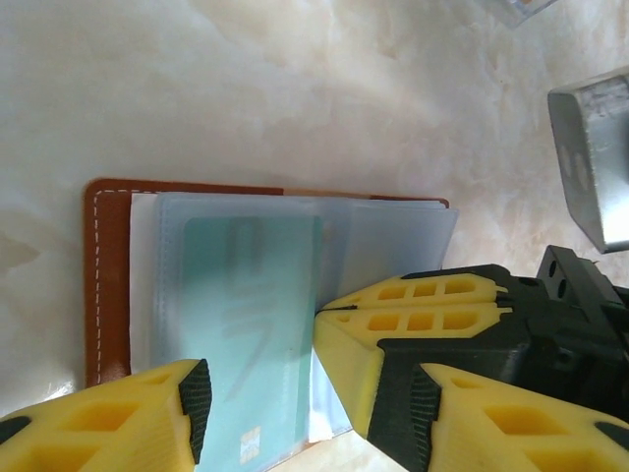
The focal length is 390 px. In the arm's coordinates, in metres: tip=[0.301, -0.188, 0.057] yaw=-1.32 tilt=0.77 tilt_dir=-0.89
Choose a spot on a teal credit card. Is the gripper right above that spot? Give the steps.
Teal credit card: at (250, 269)
Spot straight below the gripper: (239, 337)
Error right in the image ≈ 0.004 m
Error up in the image ≈ 0.022 m
Image right, in the arm's axes = (cos(yaw), sin(yaw)) = (cos(-1.32), sin(-1.32)) = (0.248, -0.969)
Image up, in the arm's axes = (-sin(yaw), cos(yaw)) = (0.969, 0.248)
Move = error right × image right + error up × image up = 0.004 × (0.248, -0.969) + 0.022 × (0.969, 0.248) = (0.022, 0.002) m
Goal = tip + move = (0.301, -0.188) + (0.022, 0.002) = (0.323, -0.186) m
Length of the move = √(0.022² + 0.002²) = 0.022 m
Lined up (within 0.02 m)? 0.022 ≥ 0.02, so no
